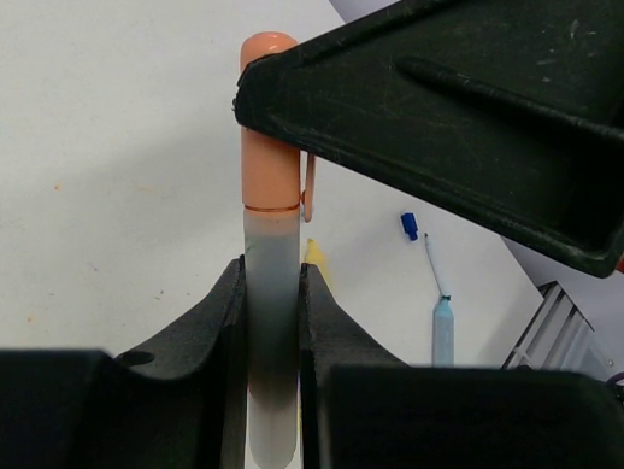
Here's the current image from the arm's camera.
In this image, the depth of pixel (190, 37) is roughly 522 mm.
From the viewpoint of this photo, pixel (517, 328) is 632 mm away.
Of pixel (577, 113) and pixel (262, 235), the one nearer the lens is pixel (577, 113).
From pixel (271, 182) to pixel (577, 113) it is 65 mm.
The offset in depth of pixel (331, 222) relative to pixel (196, 294) is 120 mm.
The direct distance between pixel (517, 328) and pixel (196, 294) works out to 440 mm.
